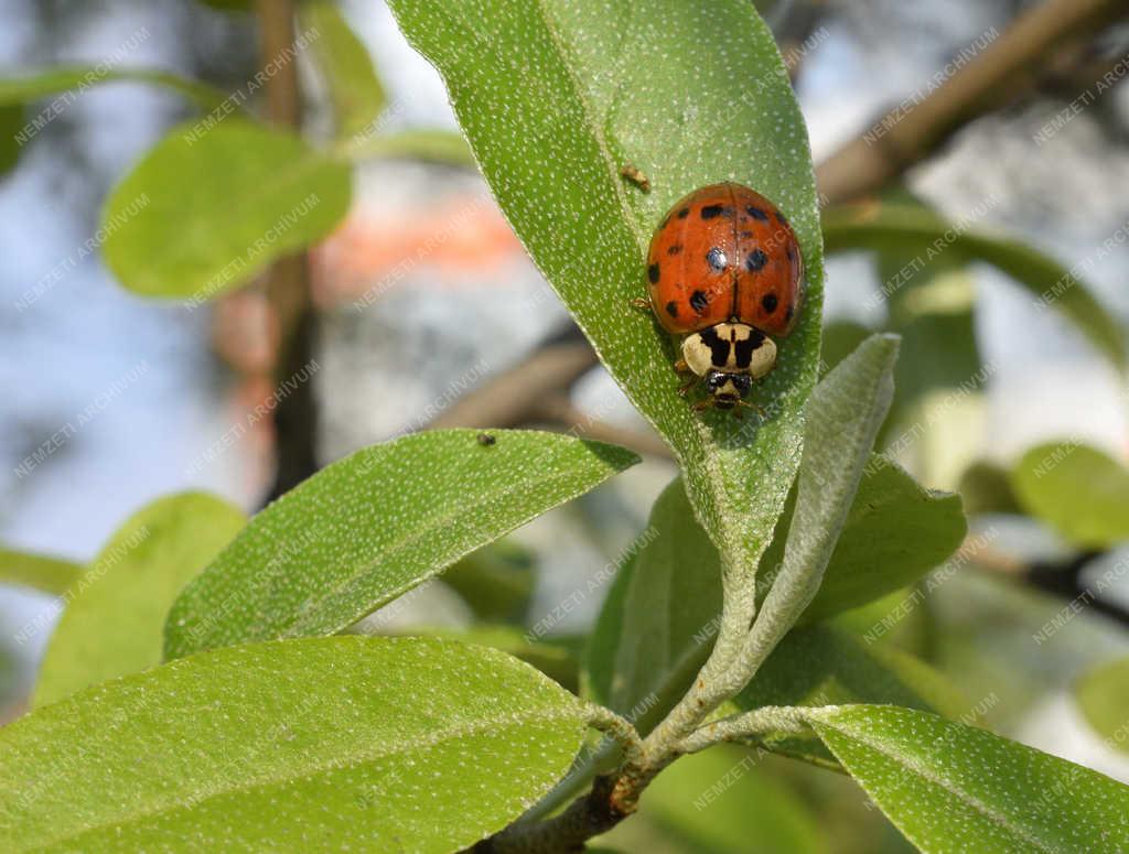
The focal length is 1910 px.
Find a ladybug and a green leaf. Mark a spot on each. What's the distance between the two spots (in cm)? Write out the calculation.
Ladybug: pixel (724, 288), depth ≈ 6.3 cm
Green leaf: pixel (378, 531), depth ≈ 5.6 cm
Offset in the image plane ≈ 1.3 cm
Depth offset = 6.3 - 5.6 = 0.7 cm
Straight-line distance = √(offset in the image plane² + depth offset²) = √(1.3² + 0.7²) = 1.5 cm
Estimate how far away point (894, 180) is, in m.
0.09
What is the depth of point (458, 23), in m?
0.06
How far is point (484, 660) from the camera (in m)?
0.05
